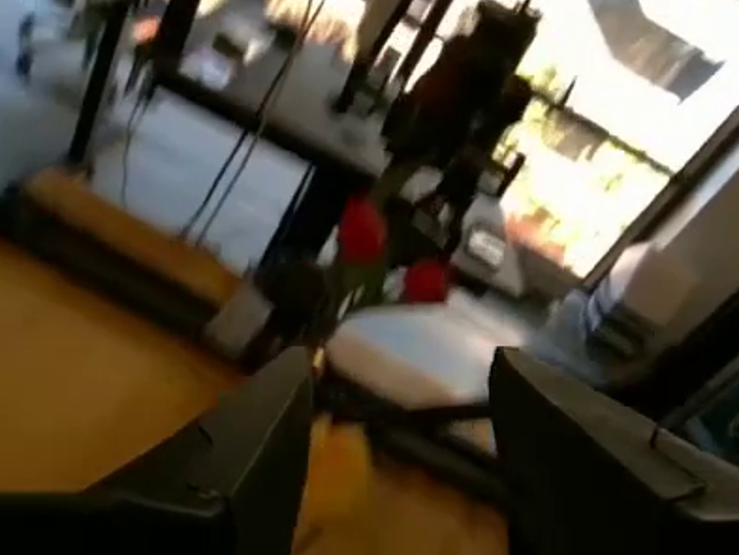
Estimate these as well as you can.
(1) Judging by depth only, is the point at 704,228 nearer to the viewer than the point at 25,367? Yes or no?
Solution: No.
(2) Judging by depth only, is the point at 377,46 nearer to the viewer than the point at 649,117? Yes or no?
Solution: Yes.
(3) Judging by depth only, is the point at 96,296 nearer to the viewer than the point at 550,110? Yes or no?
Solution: Yes.
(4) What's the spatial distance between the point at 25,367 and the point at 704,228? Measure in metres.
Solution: 3.30 m.
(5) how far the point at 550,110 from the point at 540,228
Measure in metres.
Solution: 0.71 m.
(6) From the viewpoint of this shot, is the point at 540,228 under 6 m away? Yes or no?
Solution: Yes.
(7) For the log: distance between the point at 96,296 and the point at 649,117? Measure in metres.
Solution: 3.33 m.
